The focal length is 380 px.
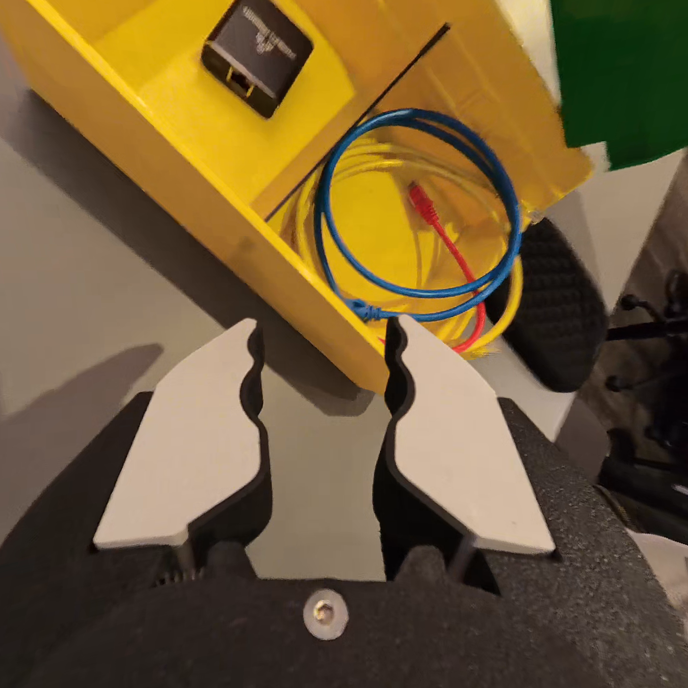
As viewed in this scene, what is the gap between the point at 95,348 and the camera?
20.6 cm

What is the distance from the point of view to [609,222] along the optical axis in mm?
469

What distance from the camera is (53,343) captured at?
0.646ft

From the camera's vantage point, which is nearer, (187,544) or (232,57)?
(187,544)

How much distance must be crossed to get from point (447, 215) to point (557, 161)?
0.086 m

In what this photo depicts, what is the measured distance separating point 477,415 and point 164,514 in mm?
67

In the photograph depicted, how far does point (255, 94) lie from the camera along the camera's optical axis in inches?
9.51

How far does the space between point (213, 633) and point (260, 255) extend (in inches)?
6.20

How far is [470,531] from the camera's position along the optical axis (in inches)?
2.51

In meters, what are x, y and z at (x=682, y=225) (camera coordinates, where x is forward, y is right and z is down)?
(2.117, 1.802, -0.637)

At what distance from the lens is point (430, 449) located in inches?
3.09

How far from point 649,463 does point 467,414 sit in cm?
199.0

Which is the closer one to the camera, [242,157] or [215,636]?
[215,636]

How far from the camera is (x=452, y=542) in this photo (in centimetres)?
6.4

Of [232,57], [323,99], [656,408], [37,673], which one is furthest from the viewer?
[656,408]

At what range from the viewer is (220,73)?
23.8cm

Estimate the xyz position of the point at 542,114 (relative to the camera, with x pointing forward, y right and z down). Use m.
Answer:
(0.258, 0.130, -0.152)

